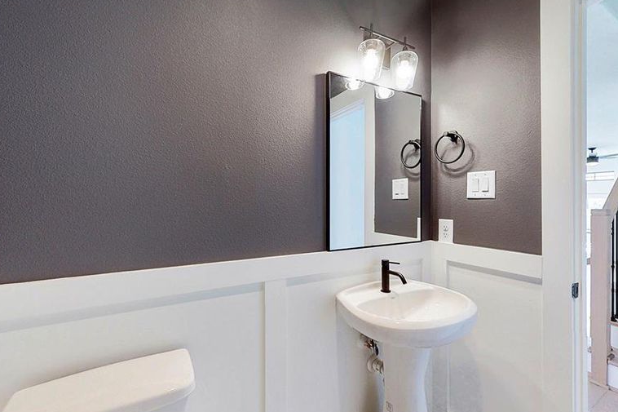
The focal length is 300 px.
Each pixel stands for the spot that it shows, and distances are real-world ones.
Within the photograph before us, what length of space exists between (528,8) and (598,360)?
2325 mm

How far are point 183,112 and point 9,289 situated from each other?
680 millimetres

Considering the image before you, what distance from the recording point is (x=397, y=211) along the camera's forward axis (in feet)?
4.99

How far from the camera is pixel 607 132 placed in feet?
16.0

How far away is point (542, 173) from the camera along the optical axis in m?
1.20

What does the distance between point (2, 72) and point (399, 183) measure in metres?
1.49

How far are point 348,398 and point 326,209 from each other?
0.84 m

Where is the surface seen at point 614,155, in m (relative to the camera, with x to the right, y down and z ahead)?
(6.51, -1.09, 6.43)

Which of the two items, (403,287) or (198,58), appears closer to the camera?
(198,58)

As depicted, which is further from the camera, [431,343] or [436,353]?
[436,353]

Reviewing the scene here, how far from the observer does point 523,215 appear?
127 cm

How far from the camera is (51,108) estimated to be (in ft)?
2.78

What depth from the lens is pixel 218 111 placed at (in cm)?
108

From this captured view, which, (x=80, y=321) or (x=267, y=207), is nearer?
(x=80, y=321)

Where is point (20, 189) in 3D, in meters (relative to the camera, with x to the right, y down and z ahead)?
(-0.78, -0.05, 0.82)

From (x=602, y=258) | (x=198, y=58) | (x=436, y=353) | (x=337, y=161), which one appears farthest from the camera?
(x=602, y=258)

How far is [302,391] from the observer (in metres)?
1.24

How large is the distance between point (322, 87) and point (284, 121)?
242 mm

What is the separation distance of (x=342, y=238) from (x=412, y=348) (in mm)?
491

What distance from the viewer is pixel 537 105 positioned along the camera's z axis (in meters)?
1.21

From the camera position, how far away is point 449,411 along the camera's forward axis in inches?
60.6

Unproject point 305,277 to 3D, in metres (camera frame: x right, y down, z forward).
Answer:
(-0.01, 0.29, 1.24)

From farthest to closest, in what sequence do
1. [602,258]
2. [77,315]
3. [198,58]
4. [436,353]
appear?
[602,258] > [436,353] > [198,58] > [77,315]
